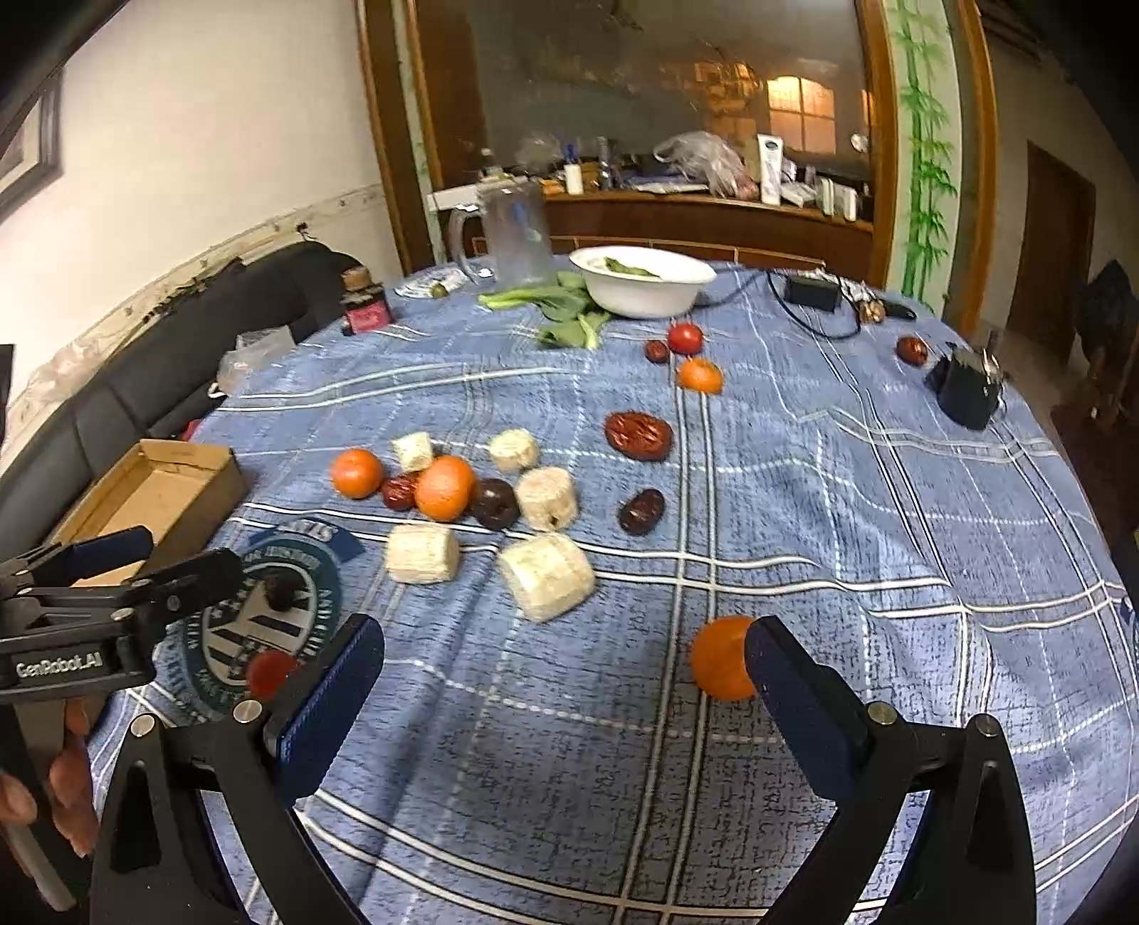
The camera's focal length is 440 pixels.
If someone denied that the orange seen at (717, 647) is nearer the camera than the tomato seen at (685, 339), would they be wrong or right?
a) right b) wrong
b
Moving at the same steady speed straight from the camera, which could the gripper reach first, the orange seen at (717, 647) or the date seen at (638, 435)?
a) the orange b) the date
a
